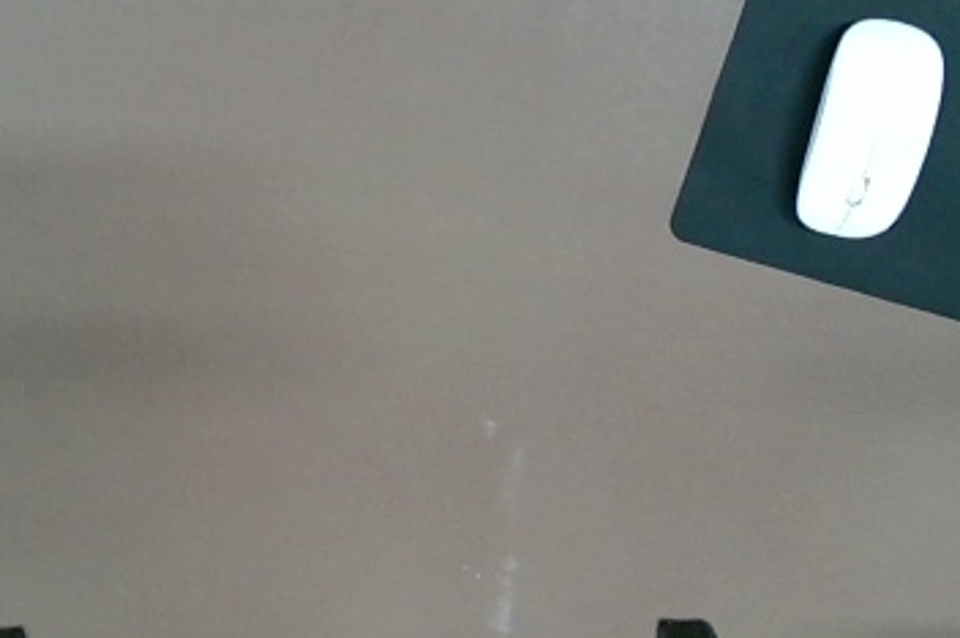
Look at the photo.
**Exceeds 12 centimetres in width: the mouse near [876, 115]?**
No

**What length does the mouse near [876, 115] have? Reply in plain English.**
10.9 centimetres, roughly.

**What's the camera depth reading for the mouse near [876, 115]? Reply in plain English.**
It's about 52.2 centimetres away.

